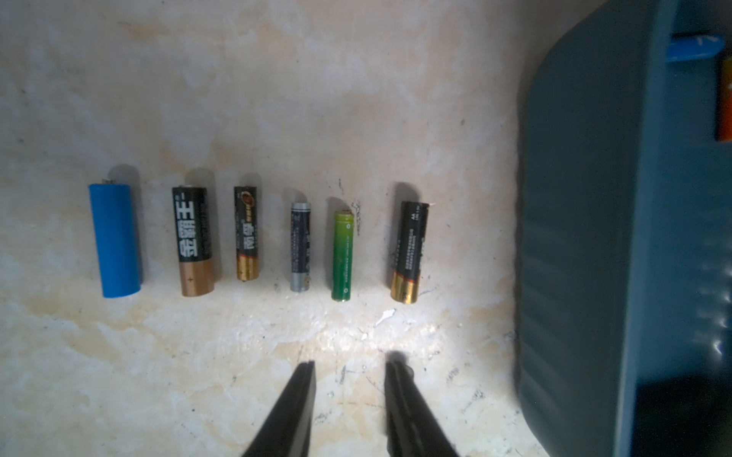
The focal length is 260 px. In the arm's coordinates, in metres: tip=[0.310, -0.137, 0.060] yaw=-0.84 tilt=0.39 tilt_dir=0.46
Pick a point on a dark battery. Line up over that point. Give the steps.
Dark battery: pixel (301, 208)
Spot straight below the gripper: (348, 317)
Gap right in the picture ≈ -0.023 m
Gap up in the picture ≈ 0.057 m
Picture right, in the arm's axes = (cos(yaw), sin(yaw)) = (cos(-0.84), sin(-0.84)) = (0.667, -0.745)
Picture up, in the arm's axes = (-sin(yaw), cos(yaw)) = (0.745, 0.667)
Move = gap right * picture right + gap up * picture up = -0.023 * (0.667, -0.745) + 0.057 * (0.745, 0.667) = (0.027, 0.055) m
New position = tip + move = (0.310, -0.137) + (0.027, 0.055) = (0.337, -0.082) m
Distance to move = sqrt(0.027^2 + 0.055^2) = 0.061 m
Already lined up (within 0.02 m)? 0.061 >= 0.02, so no
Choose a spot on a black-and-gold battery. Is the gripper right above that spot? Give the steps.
Black-and-gold battery: pixel (245, 194)
Spot straight below the gripper: (348, 317)
Gap right in the picture ≈ -0.049 m
Gap up in the picture ≈ 0.063 m
Picture right, in the arm's axes = (cos(yaw), sin(yaw)) = (cos(-0.84), sin(-0.84)) = (0.667, -0.745)
Picture up, in the arm's axes = (-sin(yaw), cos(yaw)) = (0.745, 0.667)
Move = gap right * picture right + gap up * picture up = -0.049 * (0.667, -0.745) + 0.063 * (0.745, 0.667) = (0.014, 0.079) m
New position = tip + move = (0.310, -0.137) + (0.014, 0.079) = (0.324, -0.058) m
Distance to move = sqrt(0.014^2 + 0.079^2) = 0.080 m
Lined up (within 0.02 m)? 0.080 >= 0.02, so no
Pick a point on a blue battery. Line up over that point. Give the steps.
Blue battery: pixel (110, 197)
Spot straight below the gripper: (348, 317)
Gap right in the picture ≈ -0.105 m
Gap up in the picture ≈ 0.062 m
Picture right, in the arm's axes = (cos(yaw), sin(yaw)) = (cos(-0.84), sin(-0.84)) = (0.667, -0.745)
Picture up, in the arm's axes = (-sin(yaw), cos(yaw)) = (0.745, 0.667)
Move = gap right * picture right + gap up * picture up = -0.105 * (0.667, -0.745) + 0.062 * (0.745, 0.667) = (-0.024, 0.120) m
New position = tip + move = (0.310, -0.137) + (-0.024, 0.120) = (0.286, -0.017) m
Distance to move = sqrt((-0.024)^2 + 0.120^2) = 0.122 m
Already lined up (within 0.02 m)? 0.122 >= 0.02, so no
